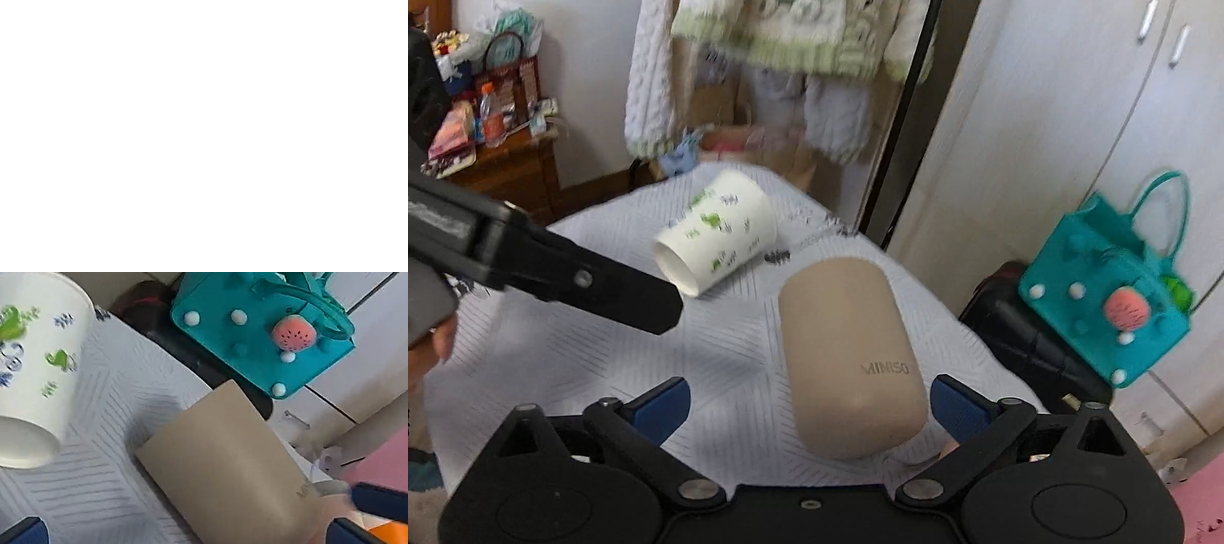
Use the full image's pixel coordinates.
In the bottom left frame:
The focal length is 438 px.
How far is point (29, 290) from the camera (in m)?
0.193
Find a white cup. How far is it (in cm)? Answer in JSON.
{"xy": [20, 374], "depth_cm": 17.6}
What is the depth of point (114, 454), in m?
0.260
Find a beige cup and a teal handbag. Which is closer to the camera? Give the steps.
Beige cup: pixel (231, 480), depth ≈ 23.6 cm
Teal handbag: pixel (260, 333), depth ≈ 72.9 cm
Comparison: 23.6 < 72.9
Closer: beige cup
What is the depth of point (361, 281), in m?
0.865
